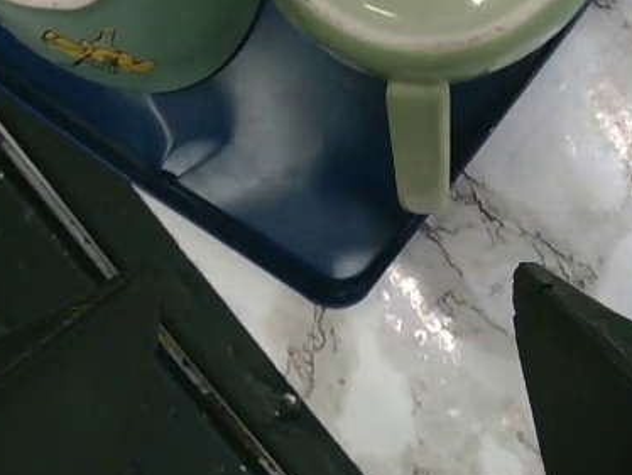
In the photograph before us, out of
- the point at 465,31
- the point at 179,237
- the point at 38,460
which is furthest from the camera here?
the point at 179,237

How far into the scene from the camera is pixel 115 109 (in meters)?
0.240

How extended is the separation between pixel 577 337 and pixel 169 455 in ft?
0.726

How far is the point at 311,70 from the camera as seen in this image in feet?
0.737

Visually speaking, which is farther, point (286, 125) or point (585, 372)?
point (286, 125)

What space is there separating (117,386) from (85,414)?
0.014 metres

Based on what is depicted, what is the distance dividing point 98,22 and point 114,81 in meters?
0.040

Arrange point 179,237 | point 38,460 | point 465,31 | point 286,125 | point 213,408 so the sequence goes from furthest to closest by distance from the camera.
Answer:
point 213,408 > point 179,237 > point 286,125 > point 465,31 > point 38,460

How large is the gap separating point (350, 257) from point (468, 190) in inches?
1.91

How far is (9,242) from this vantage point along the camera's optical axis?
0.269 metres

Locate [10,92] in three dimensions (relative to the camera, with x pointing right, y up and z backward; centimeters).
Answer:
(-10.4, 5.0, -23.1)

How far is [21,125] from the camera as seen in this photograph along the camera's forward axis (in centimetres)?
25.9

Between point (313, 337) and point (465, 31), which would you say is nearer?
point (465, 31)

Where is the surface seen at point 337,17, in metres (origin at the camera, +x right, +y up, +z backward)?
(0.004, 0.046, -0.136)

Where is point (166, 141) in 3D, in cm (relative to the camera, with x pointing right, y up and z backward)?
(-5.3, 3.5, -24.0)

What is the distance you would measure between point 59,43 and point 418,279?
141 millimetres

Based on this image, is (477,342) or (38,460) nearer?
(38,460)

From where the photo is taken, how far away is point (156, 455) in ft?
0.932

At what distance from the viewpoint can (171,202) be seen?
23.6 centimetres

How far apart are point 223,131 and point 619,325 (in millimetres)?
165

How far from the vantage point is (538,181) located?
0.224 m

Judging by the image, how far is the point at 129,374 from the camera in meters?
0.131

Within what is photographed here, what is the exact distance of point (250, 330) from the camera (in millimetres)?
259
